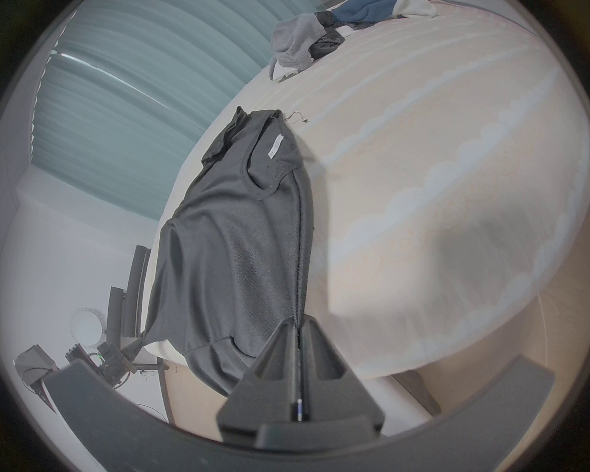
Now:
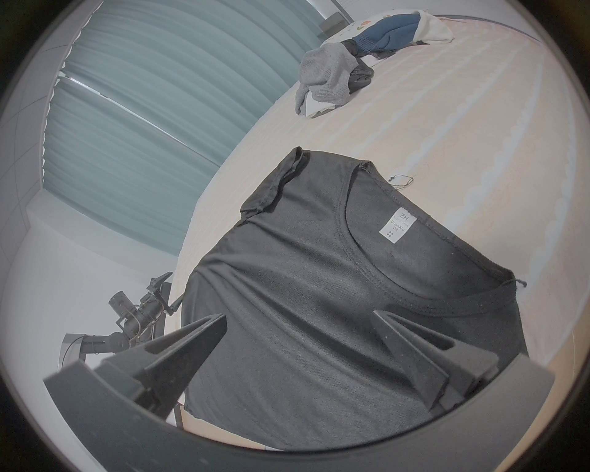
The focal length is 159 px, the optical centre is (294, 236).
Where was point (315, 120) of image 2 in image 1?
[280, 84]
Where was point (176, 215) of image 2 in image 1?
[161, 181]
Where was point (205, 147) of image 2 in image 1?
[192, 111]
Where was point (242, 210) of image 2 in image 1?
[203, 161]
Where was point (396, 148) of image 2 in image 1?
[322, 98]
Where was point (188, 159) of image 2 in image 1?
[174, 124]
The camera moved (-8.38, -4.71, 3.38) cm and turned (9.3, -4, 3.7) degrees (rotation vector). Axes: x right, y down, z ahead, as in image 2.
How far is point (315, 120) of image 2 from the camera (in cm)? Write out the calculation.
Match in image 1: (280, 84)
Lens distortion: too large to triangulate
Depth by eye ≈ 32.1 cm
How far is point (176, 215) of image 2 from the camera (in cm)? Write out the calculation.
Match in image 1: (161, 181)
Lens distortion: too large to triangulate
Depth by eye ≈ 164.8 cm
